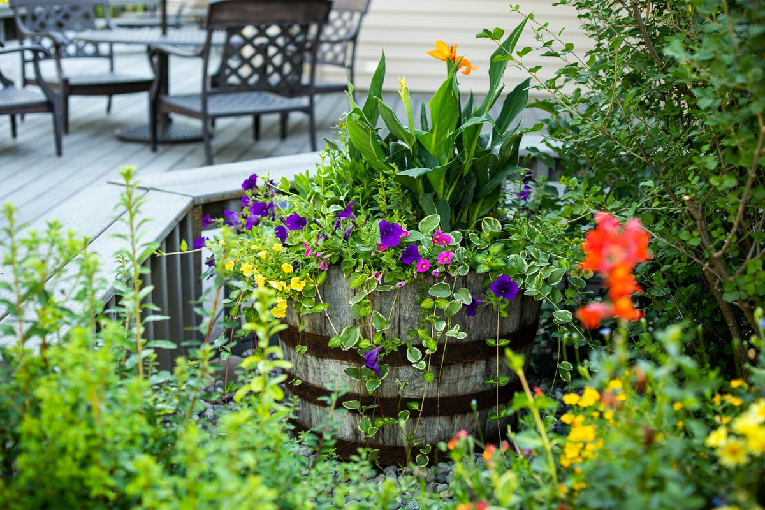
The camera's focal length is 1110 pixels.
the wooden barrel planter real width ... 0.6 m.
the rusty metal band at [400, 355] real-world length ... 0.7 m.
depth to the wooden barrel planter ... 2.9 m.
